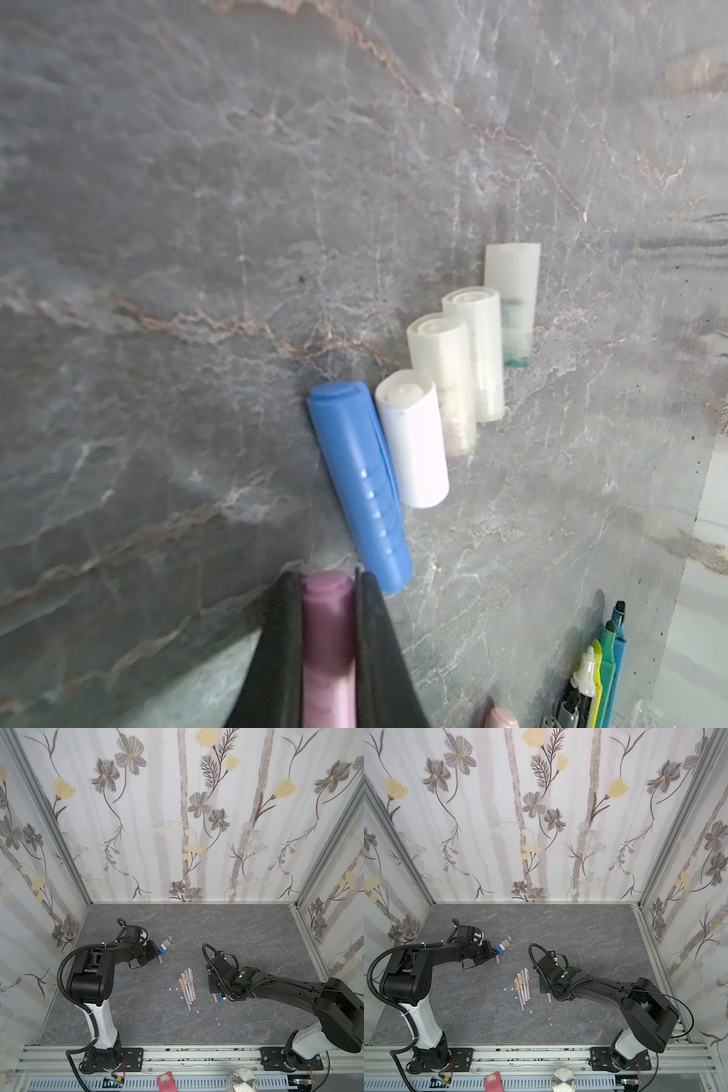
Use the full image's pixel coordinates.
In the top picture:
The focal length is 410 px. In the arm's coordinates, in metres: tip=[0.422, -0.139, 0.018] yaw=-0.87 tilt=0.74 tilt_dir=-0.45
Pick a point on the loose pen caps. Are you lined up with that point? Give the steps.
Loose pen caps: pixel (438, 377)
Spot straight below the gripper: (303, 573)
Gap right in the image ≈ 0.036 m
Gap up in the image ≈ 0.044 m
Image right, in the arm's axes = (cos(yaw), sin(yaw)) = (cos(-0.87), sin(-0.87)) = (0.645, -0.764)
Image up, in the arm's axes = (-sin(yaw), cos(yaw)) = (0.764, 0.645)
Move = gap right * image right + gap up * image up = 0.036 * (0.645, -0.764) + 0.044 * (0.764, 0.645) = (0.057, 0.001) m
New position = tip + move = (0.422, -0.139) + (0.057, 0.001) = (0.479, -0.138) m
Length of the move = sqrt(0.057^2 + 0.001^2) = 0.057 m
Lined up (within 0.02 m)? 0.057 >= 0.02, so no
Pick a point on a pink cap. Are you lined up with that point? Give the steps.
Pink cap: pixel (326, 635)
Spot straight below the gripper: (303, 573)
Gap right in the image ≈ -0.012 m, ignoring height (the point only appears right of the landing spot because of the viewpoint)
Gap up in the image ≈ 0.009 m, ignoring height (the point only appears below the landing spot because of the viewpoint)
Image right, in the arm's axes = (cos(yaw), sin(yaw)) = (cos(-0.87), sin(-0.87)) = (0.645, -0.764)
Image up, in the arm's axes = (-sin(yaw), cos(yaw)) = (0.764, 0.645)
Move = gap right * image right + gap up * image up = -0.012 * (0.645, -0.764) + 0.009 * (0.764, 0.645) = (-0.001, 0.015) m
New position = tip + move = (0.422, -0.139) + (-0.001, 0.015) = (0.421, -0.124) m
Length of the move = sqrt((-0.001)^2 + 0.015^2) = 0.015 m
Lined up (within 0.02 m)? 0.015 < 0.02, so yes
